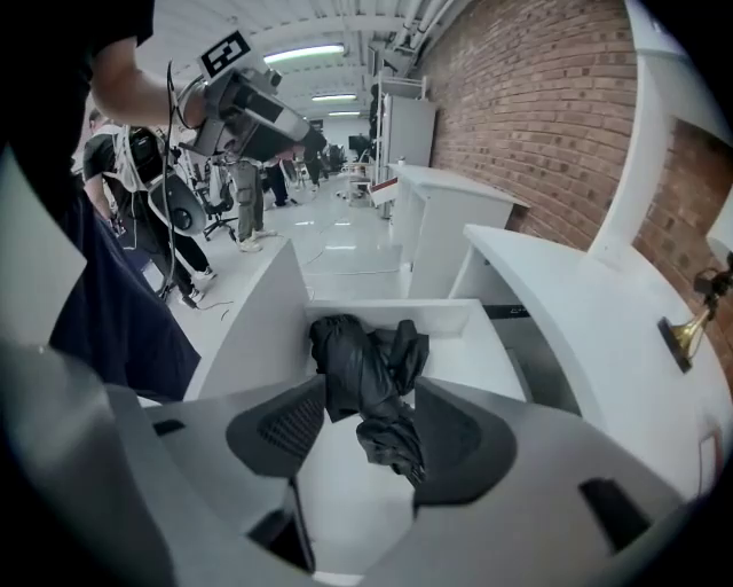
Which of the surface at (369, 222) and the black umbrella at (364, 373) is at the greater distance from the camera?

surface at (369, 222)

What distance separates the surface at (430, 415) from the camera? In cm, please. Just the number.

8.5

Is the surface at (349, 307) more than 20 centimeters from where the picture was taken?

yes

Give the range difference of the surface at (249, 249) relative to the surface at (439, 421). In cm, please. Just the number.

150.1

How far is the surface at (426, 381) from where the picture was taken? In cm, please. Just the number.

9.6

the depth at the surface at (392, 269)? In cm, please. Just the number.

143.1

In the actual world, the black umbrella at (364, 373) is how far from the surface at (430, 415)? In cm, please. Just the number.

12.7

